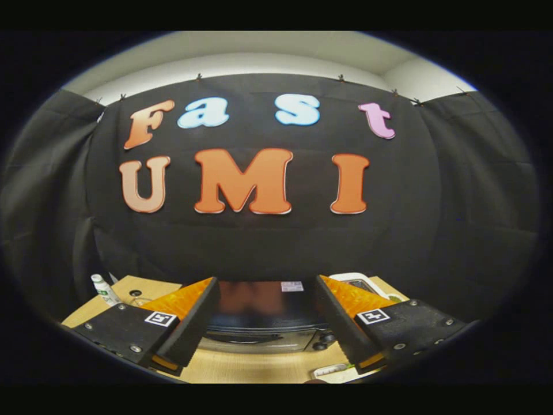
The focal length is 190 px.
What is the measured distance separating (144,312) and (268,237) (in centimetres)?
69.5

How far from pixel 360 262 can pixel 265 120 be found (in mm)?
841

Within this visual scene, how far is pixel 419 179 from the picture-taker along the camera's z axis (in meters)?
0.78

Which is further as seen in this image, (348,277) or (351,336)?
(348,277)

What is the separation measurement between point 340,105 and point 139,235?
4.002ft

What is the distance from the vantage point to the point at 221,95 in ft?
2.36

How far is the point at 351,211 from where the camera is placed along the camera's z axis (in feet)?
2.50

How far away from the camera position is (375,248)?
30.49 inches

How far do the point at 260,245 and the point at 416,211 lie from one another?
80.8 cm

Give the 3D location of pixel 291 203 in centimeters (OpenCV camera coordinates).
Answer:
(6.1, -2.0, 74.9)

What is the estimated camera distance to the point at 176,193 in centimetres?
73.5

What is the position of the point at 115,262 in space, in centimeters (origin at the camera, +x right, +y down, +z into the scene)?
(-92.3, 35.2, 74.0)

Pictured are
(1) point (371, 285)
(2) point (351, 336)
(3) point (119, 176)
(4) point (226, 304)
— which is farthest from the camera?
(3) point (119, 176)

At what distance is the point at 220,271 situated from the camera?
29.90 inches

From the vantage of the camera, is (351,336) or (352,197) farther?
(352,197)

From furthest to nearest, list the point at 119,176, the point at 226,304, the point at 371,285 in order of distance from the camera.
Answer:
the point at 119,176, the point at 371,285, the point at 226,304

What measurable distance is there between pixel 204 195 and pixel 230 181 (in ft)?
0.41

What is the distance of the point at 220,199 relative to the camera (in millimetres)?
746

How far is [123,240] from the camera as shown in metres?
0.74

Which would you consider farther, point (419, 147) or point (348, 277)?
point (419, 147)

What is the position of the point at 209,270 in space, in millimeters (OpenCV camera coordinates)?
(-297, 317, 758)

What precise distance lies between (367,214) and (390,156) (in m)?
0.35

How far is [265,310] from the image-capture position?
334 millimetres
